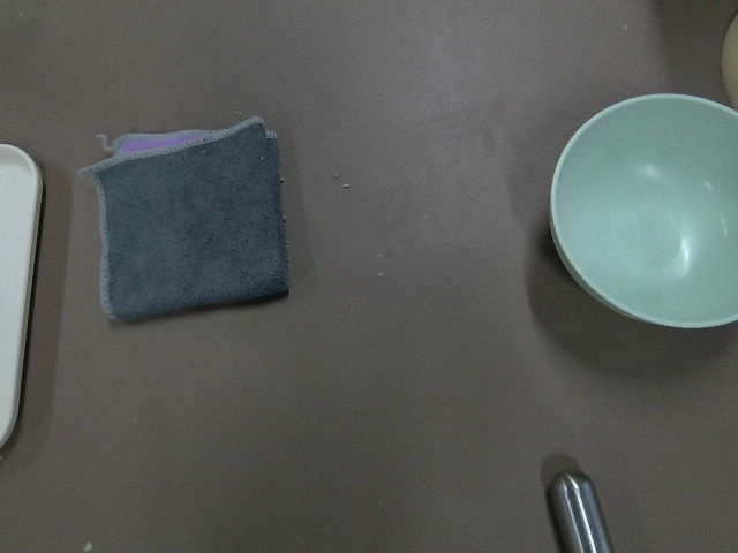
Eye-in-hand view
Between the spot at pixel [266, 22] and the spot at pixel [698, 429], how far is it? In inches, please. Roughly is fine. approx. 16in
Along the viewing direction, how far away is the spot at pixel [262, 183]? In inches, please. Roughly is fine. approx. 14in
If I drew a straight line from the spot at pixel [720, 189] to the spot at pixel [262, 183], how long would it be? In inches, please. Roughly is fine. approx. 11in
Estimate depth: the spot at pixel [236, 161]. In inches, please. Roughly is fine. approx. 14in
Say the depth of the spot at pixel [698, 429]. In inches, please. Roughly is fine. approx. 12in
Is the spot at pixel [151, 356] less than 30in away from where the picture was taken? (Y/N) Y
Find the distance between the spot at pixel [333, 103] and the camera. In inches, please. Roughly is fine. approx. 15in
How far does the spot at pixel [720, 189] lie from the point of view of this shot? In inches, please. Roughly is fine. approx. 13in
